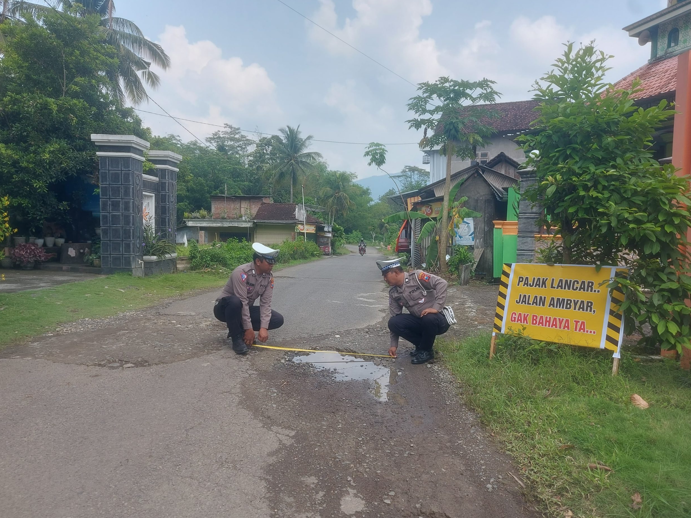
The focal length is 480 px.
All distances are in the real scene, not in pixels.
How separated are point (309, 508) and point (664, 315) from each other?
3.78 m

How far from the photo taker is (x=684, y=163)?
5095 mm

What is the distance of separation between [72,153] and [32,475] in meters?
13.5

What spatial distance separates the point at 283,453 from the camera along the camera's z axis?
3428mm

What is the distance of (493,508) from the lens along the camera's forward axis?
2886 millimetres

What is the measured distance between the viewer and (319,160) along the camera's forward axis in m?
62.4

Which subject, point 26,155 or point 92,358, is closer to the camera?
point 92,358

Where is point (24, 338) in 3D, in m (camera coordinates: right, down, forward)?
(-4.32, 1.06, 6.43)

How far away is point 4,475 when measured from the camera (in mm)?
2971

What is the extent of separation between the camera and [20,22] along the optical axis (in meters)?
15.9

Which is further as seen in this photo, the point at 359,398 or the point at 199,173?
the point at 199,173

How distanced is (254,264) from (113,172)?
8933 mm

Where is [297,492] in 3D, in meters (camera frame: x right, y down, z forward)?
(-0.30, 1.43, 2.95)

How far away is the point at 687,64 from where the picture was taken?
5133 millimetres

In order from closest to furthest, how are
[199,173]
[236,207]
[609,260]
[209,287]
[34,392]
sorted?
[34,392] → [609,260] → [209,287] → [236,207] → [199,173]

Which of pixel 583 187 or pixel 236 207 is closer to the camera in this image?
pixel 583 187

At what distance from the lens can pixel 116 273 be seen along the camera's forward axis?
12961 mm

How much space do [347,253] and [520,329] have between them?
158ft

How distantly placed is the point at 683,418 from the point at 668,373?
967 millimetres

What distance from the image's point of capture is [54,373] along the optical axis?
5001 mm

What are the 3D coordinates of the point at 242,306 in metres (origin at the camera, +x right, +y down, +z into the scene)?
(-1.28, 0.59, 5.97)

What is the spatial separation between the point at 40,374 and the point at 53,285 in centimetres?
679

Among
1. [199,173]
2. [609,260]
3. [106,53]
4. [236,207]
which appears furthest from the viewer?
[199,173]
